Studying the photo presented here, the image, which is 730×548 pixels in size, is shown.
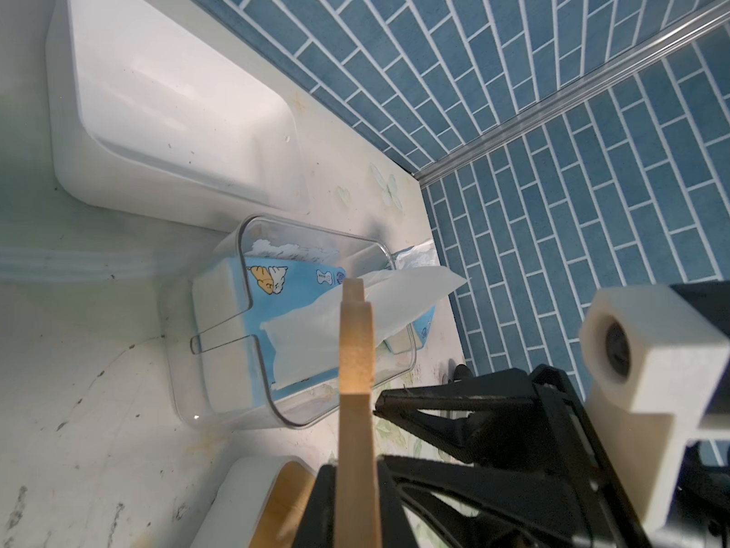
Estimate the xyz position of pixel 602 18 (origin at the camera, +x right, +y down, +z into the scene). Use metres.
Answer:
(0.399, -0.401, 0.562)

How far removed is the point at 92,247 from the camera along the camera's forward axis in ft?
0.65

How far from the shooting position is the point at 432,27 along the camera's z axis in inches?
19.72

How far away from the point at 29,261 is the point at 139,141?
118mm

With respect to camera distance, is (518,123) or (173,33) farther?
(518,123)

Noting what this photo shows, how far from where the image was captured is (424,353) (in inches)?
22.80

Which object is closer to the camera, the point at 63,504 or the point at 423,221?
the point at 63,504

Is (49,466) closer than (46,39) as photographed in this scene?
Yes

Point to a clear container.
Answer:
(181, 370)

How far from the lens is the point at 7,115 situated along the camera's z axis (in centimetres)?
18.5

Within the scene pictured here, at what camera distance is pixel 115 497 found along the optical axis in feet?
0.55

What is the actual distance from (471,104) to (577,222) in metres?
0.34

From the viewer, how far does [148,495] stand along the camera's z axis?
0.18 meters

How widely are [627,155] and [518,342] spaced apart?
0.43 metres

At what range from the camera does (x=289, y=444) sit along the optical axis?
0.27 meters

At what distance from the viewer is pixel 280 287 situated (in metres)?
0.23

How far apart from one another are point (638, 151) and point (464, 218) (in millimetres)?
357

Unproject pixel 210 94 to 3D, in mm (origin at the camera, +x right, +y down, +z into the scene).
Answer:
(-151, -162, 303)
